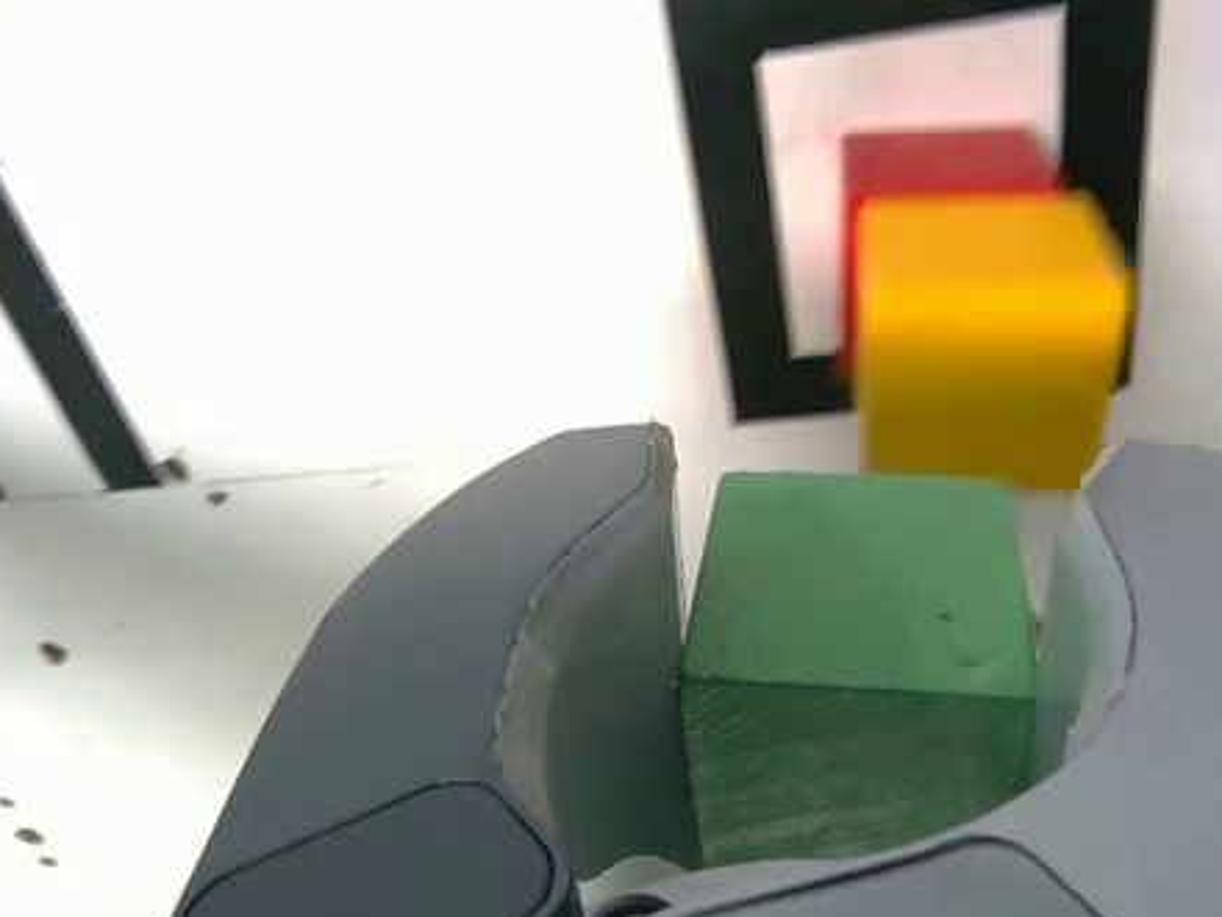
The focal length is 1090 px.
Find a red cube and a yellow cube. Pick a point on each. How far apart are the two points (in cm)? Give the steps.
Red cube: pixel (934, 165), depth ~ 21.2 cm
Yellow cube: pixel (987, 332), depth ~ 17.1 cm
Difference in the image plane ~ 4.0 cm
Depth difference = 21.2 - 17.1 = 4.1 cm
Straight-line distance = sqrt(difference in the image plane**2 + depth difference**2) = sqrt(4.0**2 + 4.1**2) = 5.7 cm
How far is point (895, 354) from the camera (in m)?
0.17
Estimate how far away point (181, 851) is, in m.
0.43
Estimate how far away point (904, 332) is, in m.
0.17
